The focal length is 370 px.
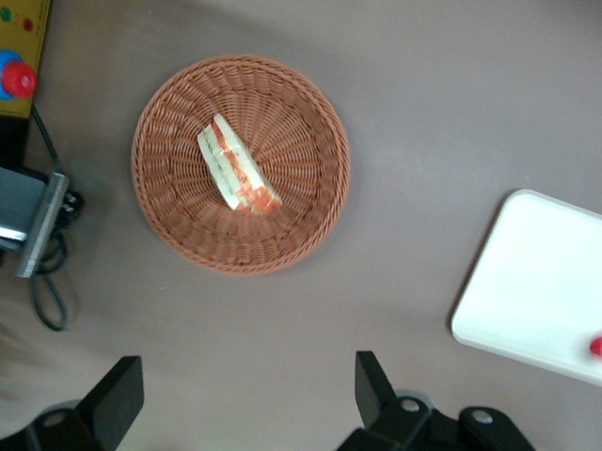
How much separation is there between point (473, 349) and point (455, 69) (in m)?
0.458

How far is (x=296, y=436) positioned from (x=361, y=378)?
0.611m

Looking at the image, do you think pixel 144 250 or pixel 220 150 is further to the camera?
pixel 144 250

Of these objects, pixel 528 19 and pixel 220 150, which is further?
pixel 528 19

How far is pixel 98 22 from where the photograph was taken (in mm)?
496

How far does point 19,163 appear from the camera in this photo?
528 millimetres

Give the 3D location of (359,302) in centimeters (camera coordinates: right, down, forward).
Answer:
(9.3, 11.9, 60.3)

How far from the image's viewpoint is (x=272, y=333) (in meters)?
0.610

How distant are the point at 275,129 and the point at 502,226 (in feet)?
1.278

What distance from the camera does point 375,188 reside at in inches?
22.13

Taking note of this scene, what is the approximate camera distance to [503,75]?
0.533 meters

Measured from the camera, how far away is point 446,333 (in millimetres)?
622

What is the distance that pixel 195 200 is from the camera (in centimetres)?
54.0

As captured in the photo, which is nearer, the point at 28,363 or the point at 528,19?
the point at 528,19

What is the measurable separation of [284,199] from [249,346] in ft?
0.847

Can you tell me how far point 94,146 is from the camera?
20.94 inches

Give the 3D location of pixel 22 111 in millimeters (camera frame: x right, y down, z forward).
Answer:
(-380, -161, 490)

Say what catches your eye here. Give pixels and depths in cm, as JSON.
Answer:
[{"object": "sandwich", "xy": [237, 176], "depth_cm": 43.4}, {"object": "round reddish-brown basket", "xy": [169, 217], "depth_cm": 52.0}, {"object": "cream tray", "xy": [536, 292], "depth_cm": 60.9}]
